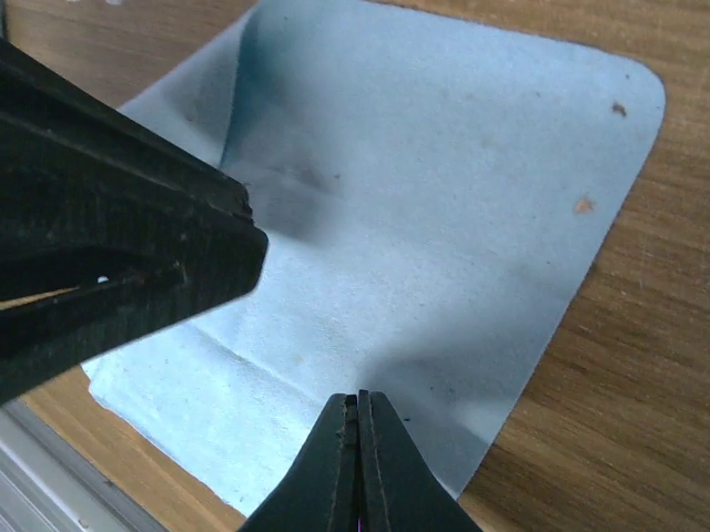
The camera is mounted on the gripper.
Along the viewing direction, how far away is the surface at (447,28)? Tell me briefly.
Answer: The camera is 80 millimeters from the surface at (447,28).
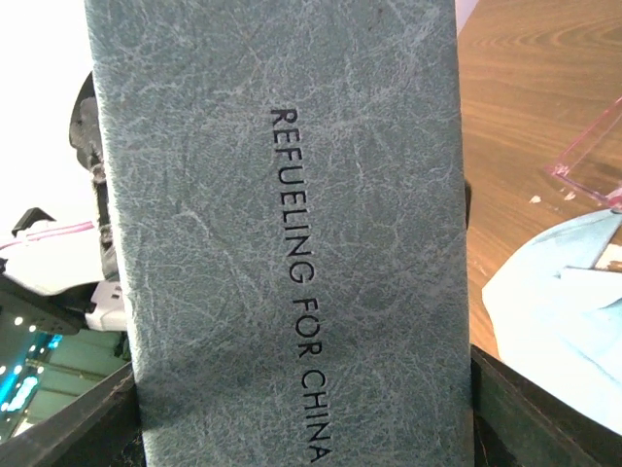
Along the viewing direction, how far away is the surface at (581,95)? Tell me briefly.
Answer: The camera is 369 millimeters from the surface at (581,95).
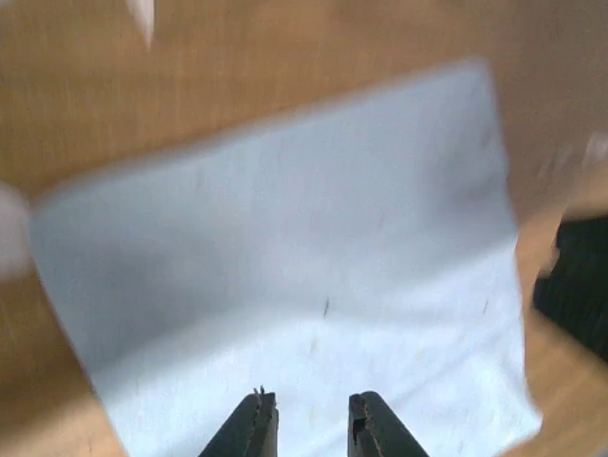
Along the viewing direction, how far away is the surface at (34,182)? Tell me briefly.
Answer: The camera is 100 millimeters from the surface at (34,182).
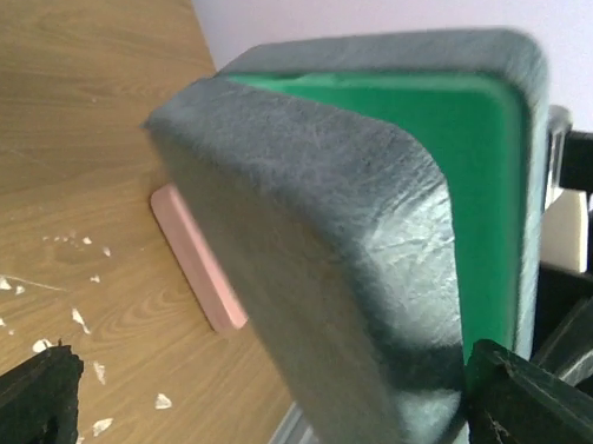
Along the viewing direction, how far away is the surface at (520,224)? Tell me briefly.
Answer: The camera is 92 millimeters from the surface at (520,224).
